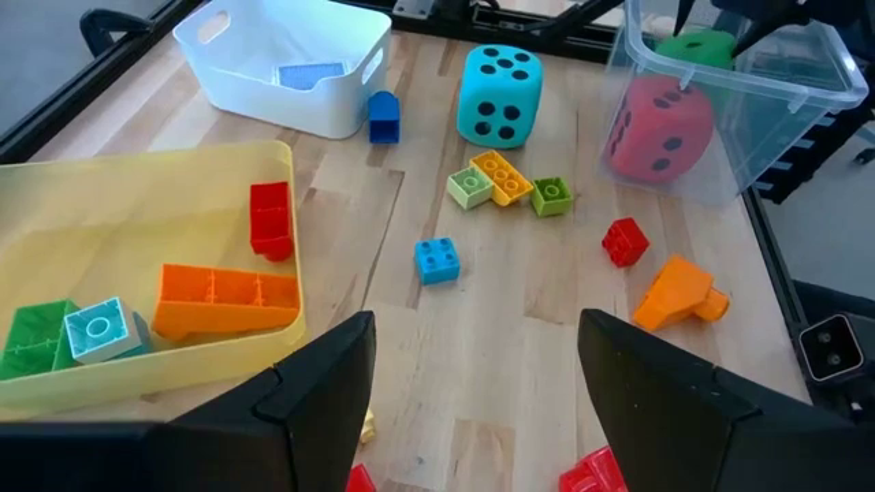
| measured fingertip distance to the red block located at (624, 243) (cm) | 32.3 |
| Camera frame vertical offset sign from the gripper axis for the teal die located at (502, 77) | up |
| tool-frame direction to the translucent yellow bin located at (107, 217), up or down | down |
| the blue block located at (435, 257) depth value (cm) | 37.6 |
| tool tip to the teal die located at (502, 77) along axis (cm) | 37.5 |
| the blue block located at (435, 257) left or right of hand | left |
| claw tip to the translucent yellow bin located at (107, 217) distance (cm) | 42.2 |
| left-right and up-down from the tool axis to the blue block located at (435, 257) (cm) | left 1.6, down 7.9 |
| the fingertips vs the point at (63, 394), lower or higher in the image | higher |
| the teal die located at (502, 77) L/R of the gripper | right |
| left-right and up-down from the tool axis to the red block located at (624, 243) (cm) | right 15.2, down 7.4 |
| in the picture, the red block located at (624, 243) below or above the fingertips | above |
